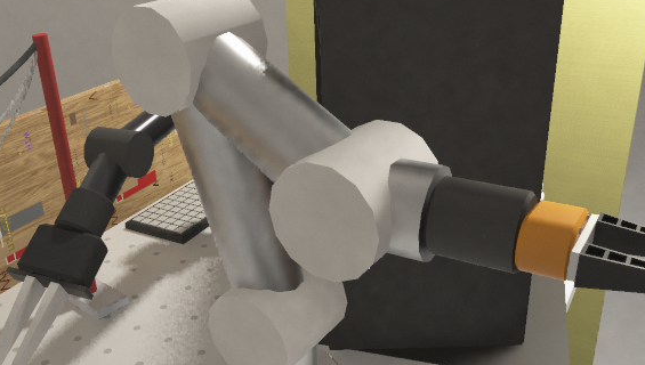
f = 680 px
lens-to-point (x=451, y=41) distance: 27.5 inches
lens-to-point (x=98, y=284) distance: 38.5 inches
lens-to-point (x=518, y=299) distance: 32.7 inches
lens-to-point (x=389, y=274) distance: 31.9 inches
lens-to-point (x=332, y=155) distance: 20.9 inches
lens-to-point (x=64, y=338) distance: 34.9 inches
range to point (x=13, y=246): 41.6 inches
